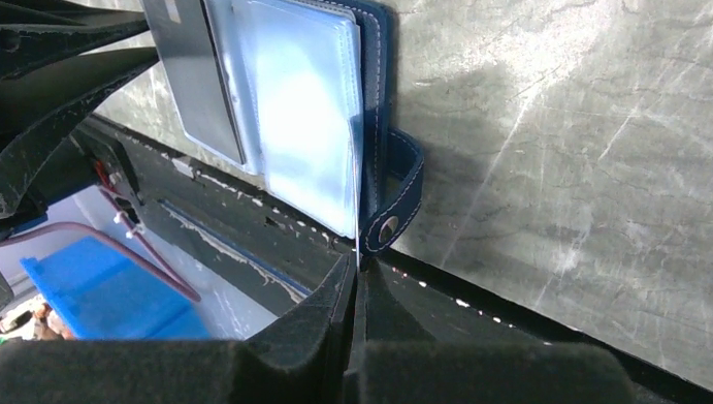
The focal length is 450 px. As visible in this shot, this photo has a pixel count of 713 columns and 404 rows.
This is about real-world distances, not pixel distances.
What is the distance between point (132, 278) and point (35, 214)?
18.1 cm

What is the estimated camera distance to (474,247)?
16.6 cm

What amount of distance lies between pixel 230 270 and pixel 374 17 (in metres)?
0.280

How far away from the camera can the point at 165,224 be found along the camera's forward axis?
43.9cm

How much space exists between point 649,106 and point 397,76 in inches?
2.97

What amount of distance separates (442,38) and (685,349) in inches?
4.58

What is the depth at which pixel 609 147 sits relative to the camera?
0.368ft

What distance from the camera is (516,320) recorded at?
0.564 ft

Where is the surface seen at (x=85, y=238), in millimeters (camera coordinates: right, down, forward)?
(-410, 55, 691)

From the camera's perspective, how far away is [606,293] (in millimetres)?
136

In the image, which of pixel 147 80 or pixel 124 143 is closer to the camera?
pixel 147 80

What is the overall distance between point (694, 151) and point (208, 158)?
0.263 m

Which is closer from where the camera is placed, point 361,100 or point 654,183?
point 654,183

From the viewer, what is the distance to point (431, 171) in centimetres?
16.1

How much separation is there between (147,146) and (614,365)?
0.390m

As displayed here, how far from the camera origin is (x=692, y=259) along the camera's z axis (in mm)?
112

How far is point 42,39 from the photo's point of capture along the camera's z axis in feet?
0.616

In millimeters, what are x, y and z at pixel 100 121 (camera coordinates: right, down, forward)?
(-239, -75, 427)

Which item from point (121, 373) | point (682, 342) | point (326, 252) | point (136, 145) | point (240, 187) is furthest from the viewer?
point (136, 145)

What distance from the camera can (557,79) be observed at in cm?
11.3

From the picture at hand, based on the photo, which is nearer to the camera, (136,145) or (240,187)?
(240,187)

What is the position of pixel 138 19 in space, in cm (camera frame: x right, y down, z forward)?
(-10.9, -9.2, 22.9)

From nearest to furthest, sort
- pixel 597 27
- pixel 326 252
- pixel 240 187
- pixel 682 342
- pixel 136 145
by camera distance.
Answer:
1. pixel 597 27
2. pixel 682 342
3. pixel 326 252
4. pixel 240 187
5. pixel 136 145
